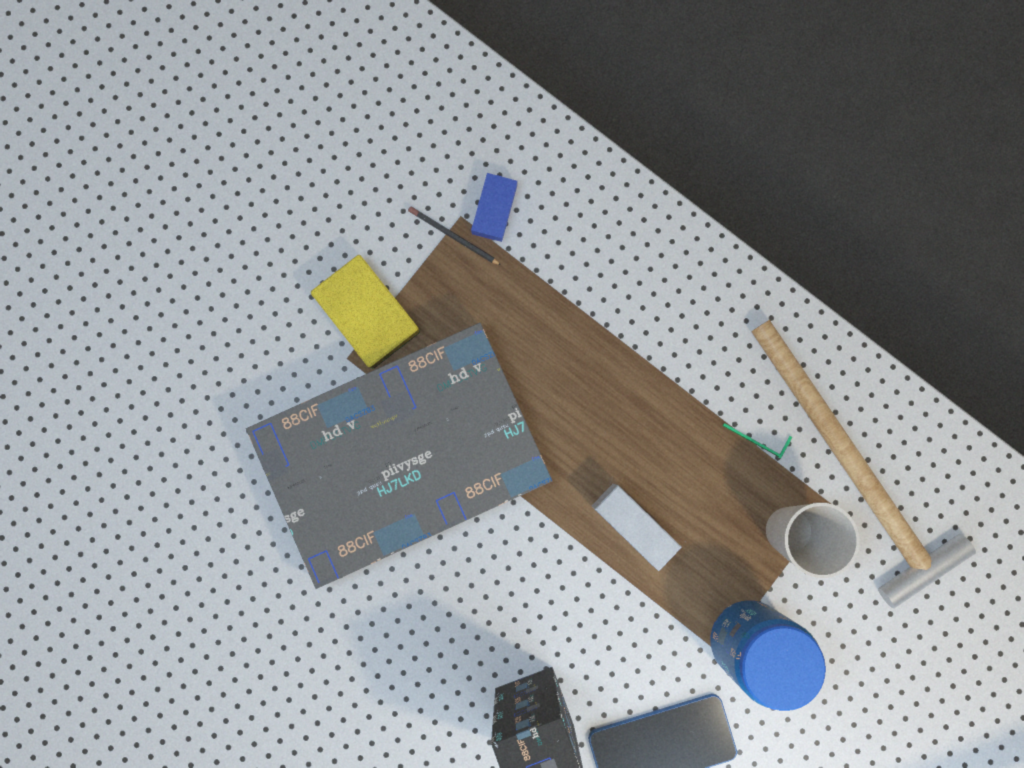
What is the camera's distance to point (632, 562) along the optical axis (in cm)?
106.7

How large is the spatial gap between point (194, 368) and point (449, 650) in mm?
433

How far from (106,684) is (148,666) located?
0.167 feet

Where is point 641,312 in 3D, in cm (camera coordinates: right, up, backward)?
(14.9, 8.2, -108.8)

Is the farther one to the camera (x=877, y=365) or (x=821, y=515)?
(x=877, y=365)

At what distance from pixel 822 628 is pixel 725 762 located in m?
0.18

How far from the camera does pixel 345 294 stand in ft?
3.47

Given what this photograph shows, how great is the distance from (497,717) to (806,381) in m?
0.49

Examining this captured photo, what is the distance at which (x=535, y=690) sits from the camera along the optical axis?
3.232 ft

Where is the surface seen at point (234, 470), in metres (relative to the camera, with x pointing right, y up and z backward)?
(-0.316, -0.099, -1.077)

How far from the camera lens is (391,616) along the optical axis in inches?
41.94

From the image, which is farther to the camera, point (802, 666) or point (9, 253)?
point (9, 253)

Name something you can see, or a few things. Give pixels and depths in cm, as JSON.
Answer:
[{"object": "cup", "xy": [815, 538], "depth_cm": 105.0}, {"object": "sponge", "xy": [365, 312], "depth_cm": 105.6}]

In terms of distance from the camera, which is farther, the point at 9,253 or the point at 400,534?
the point at 9,253

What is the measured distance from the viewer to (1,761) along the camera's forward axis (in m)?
1.06

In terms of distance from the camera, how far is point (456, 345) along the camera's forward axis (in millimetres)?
1032

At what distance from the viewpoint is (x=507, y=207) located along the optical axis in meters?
1.07

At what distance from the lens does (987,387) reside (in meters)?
1.78
